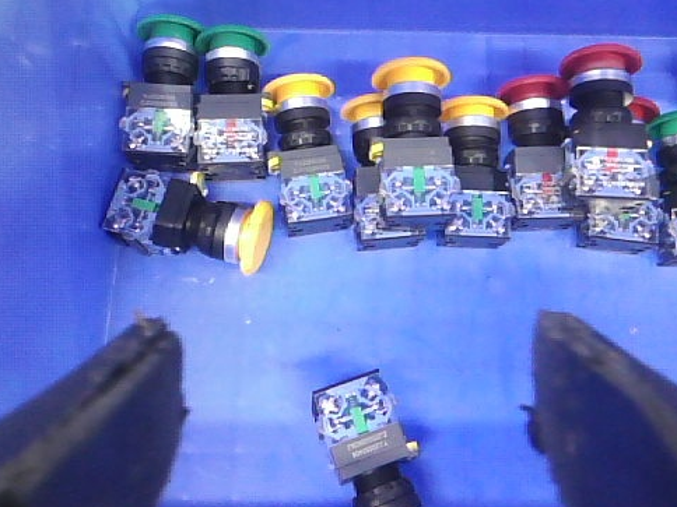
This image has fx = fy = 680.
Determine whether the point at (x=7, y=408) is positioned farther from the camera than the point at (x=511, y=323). No
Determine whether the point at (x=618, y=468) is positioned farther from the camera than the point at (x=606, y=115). No
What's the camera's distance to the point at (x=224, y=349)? That's 13.6 inches.
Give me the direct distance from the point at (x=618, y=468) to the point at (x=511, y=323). I get 10.6 inches.
